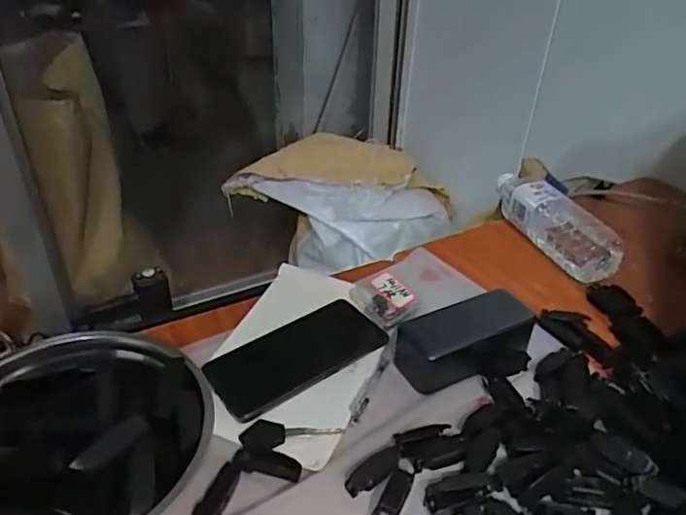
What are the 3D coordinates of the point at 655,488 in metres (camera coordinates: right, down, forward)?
(0.226, 0.167, 0.401)

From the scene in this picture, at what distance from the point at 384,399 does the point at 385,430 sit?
36mm

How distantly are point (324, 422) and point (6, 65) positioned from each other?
955mm

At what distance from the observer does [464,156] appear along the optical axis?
4.932 feet

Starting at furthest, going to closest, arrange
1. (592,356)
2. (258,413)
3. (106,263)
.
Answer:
(106,263), (592,356), (258,413)

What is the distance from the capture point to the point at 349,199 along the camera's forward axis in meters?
1.150

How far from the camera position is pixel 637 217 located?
2.360 ft

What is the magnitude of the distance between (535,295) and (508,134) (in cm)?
95.6

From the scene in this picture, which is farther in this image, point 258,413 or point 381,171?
point 381,171

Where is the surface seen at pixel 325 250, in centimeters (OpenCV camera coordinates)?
(-3.7, -1.6, 121.7)

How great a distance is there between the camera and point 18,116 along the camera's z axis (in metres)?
1.070

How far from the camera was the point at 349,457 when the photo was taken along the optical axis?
0.437 m

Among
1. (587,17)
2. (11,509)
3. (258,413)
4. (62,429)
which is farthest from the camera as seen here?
(587,17)

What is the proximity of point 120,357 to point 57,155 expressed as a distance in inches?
32.22

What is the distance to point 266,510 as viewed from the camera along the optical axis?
39.8 cm

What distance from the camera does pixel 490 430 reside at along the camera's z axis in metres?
0.449

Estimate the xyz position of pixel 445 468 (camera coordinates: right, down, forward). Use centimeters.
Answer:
(8.0, 16.6, 43.4)

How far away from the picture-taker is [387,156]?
116.6 centimetres

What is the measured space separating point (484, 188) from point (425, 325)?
3.743 ft

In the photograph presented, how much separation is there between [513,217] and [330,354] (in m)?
0.329

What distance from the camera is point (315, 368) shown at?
51.1 cm

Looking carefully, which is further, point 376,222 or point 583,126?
point 583,126
